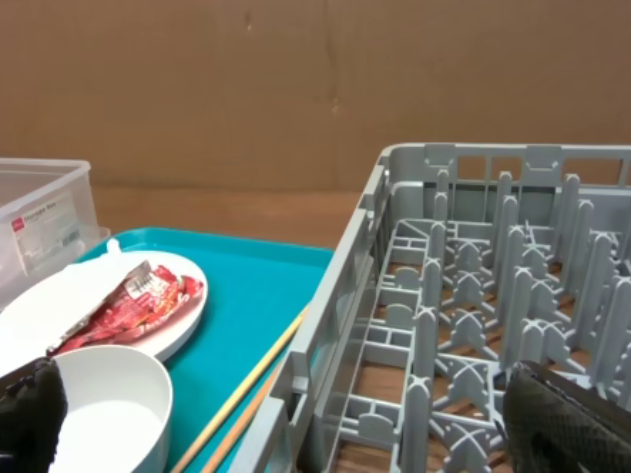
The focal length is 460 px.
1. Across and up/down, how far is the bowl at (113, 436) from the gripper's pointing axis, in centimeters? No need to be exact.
It's 11 centimeters left and 18 centimeters down.
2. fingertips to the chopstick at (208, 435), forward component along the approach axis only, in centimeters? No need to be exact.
Looks like 14 centimeters.
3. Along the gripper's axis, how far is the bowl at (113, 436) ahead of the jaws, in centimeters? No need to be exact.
Estimated 14 centimeters.
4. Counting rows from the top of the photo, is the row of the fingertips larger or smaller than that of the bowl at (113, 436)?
The row number is smaller for the fingertips.
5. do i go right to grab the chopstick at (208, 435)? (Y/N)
N
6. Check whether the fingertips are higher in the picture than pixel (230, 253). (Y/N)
N.
